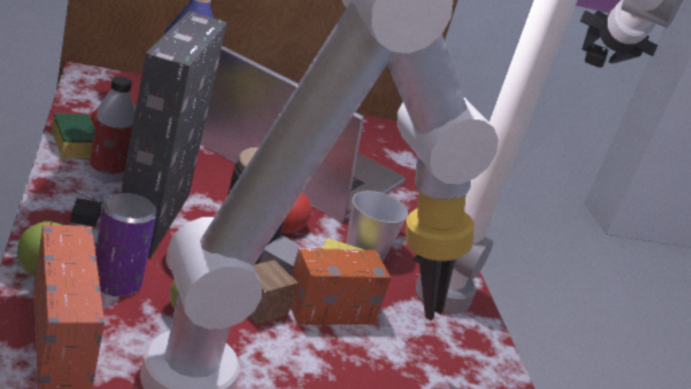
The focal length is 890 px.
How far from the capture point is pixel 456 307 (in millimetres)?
1308

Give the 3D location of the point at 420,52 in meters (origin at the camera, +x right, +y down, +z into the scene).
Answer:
(0.076, -0.142, 0.885)

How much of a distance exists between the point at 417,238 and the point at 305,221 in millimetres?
347

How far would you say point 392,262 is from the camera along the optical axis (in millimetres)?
1397

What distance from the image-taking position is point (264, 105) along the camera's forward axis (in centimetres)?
141.4

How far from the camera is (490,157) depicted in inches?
39.41

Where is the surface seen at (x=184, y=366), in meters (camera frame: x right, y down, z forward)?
(-0.181, 0.193, 1.002)

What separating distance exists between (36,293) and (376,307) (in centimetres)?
44.5

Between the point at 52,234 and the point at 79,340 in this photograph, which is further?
the point at 52,234

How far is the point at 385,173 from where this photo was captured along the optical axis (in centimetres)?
162.8

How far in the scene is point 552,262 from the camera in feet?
9.469

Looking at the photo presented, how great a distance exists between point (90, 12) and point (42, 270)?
2.560ft

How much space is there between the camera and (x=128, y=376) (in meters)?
1.034

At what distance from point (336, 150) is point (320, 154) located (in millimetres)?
474

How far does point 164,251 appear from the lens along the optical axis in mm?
1260

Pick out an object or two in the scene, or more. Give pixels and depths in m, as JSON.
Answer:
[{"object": "block", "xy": [86, 212], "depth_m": 1.259}, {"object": "box", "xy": [67, 310], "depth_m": 0.948}, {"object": "bottle", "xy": [113, 133], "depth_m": 1.333}, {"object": "can", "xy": [124, 243], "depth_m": 1.103}]
